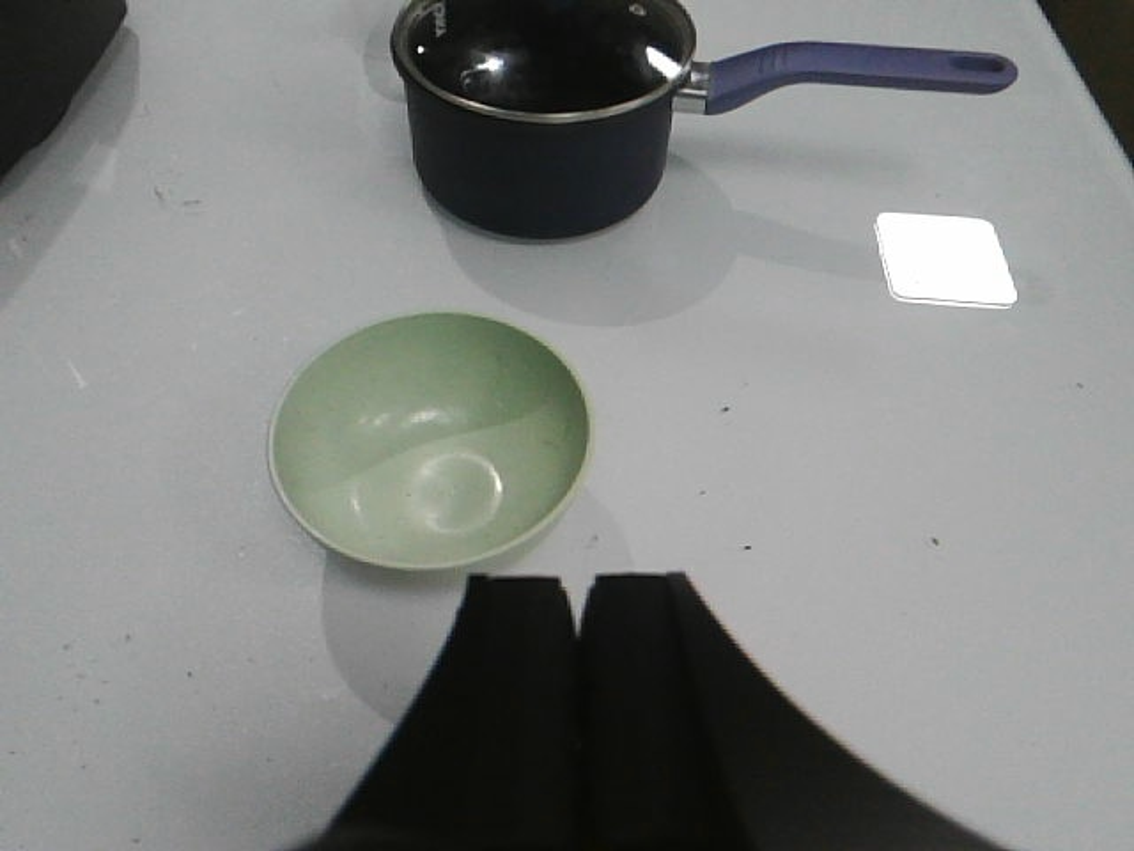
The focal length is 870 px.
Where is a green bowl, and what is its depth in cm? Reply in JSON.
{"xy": [431, 438], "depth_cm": 43.6}
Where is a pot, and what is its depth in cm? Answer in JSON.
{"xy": [541, 101], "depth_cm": 49.6}
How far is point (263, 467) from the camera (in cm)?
42.1
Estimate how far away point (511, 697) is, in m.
0.090
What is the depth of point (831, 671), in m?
0.369
